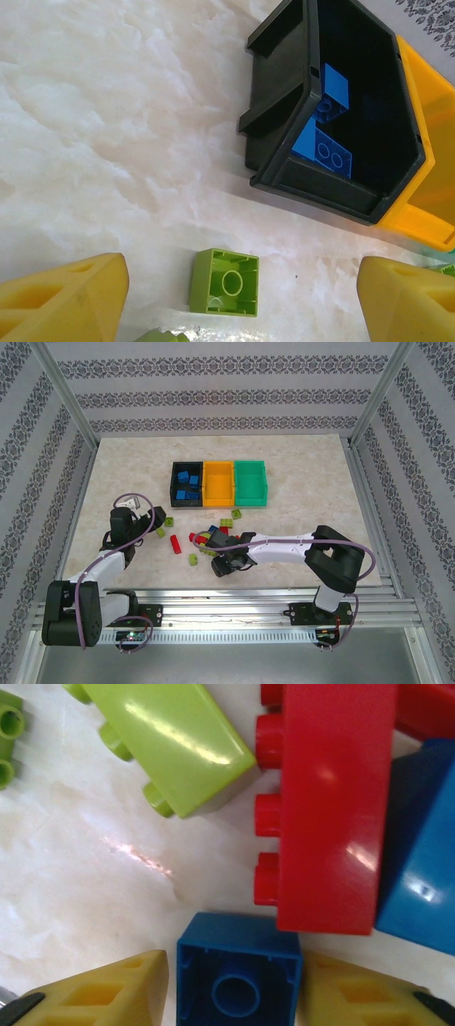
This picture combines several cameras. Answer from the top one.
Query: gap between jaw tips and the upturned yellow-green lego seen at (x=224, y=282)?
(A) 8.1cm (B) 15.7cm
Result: (A)
